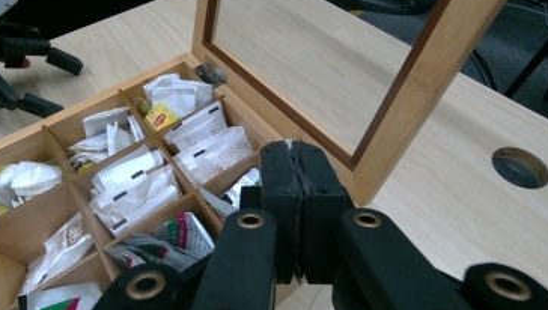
Q: From the spot at (413,50), how far is the spot at (533,202)? Measure in mm. Use a full sentence.
A: A string stretched from the spot at (413,50) to the spot at (533,202) would measure 233 millimeters.
Q: Can you see whether the spot at (92,86) or the spot at (401,295) is farther from the camera? Use a full sentence.
A: Comparing the spot at (401,295) and the spot at (92,86), the more distant object is the spot at (92,86).
Q: Looking at this photo, what's the depth of the spot at (452,148)? Measure in mm. Use a full sentence.
A: The camera sees the spot at (452,148) at a depth of 344 millimeters.
